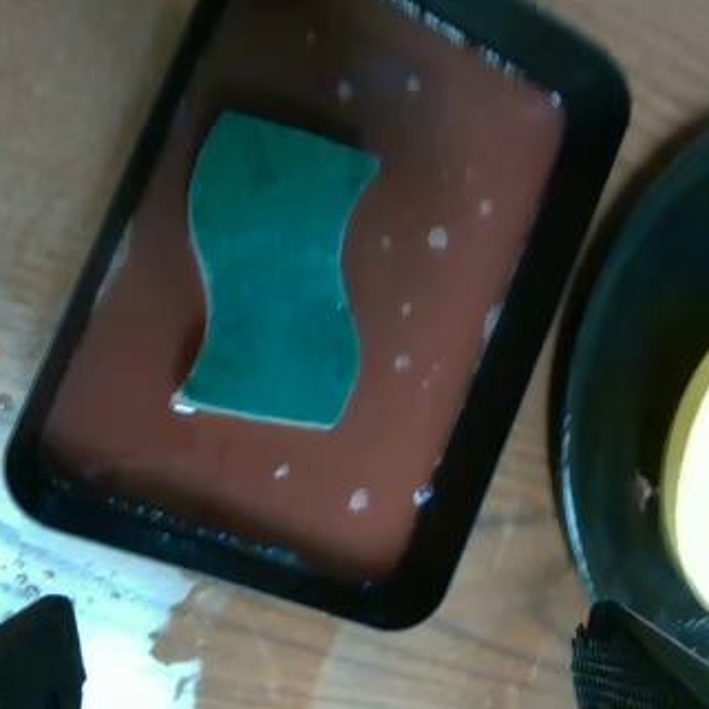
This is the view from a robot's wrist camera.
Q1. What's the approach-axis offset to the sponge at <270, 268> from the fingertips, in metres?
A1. 0.209 m

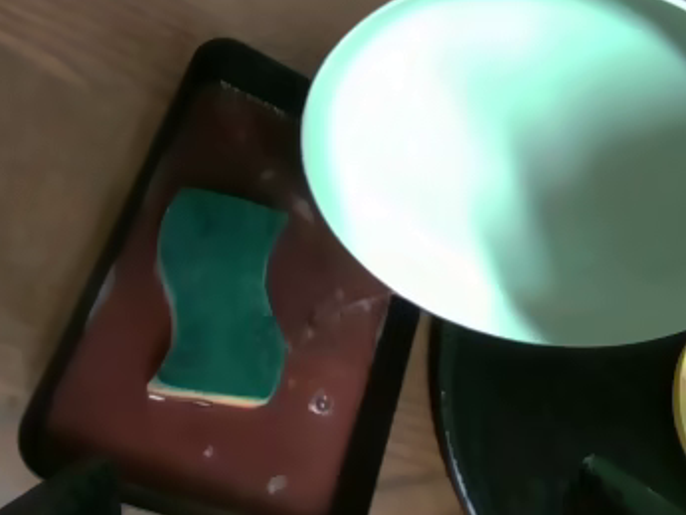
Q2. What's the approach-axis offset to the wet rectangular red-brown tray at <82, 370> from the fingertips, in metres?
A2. 0.219 m

